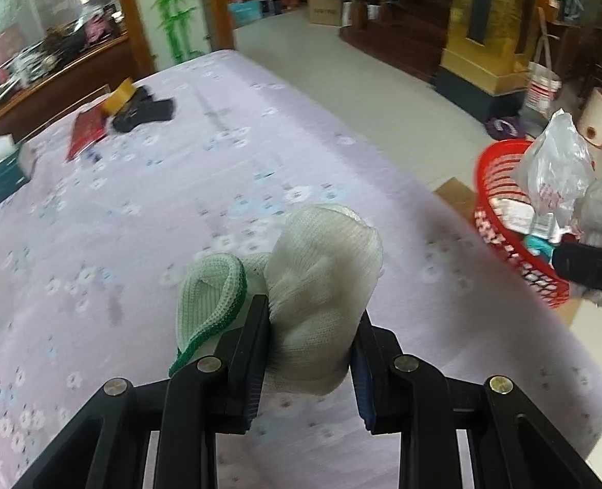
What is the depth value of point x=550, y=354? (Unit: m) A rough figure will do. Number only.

0.18

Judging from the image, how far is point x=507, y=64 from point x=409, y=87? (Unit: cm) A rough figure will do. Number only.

73

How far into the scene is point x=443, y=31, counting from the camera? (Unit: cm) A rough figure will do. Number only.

190

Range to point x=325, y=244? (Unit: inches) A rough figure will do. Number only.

4

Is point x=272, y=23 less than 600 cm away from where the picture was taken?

Yes

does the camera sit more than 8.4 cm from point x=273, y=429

Yes

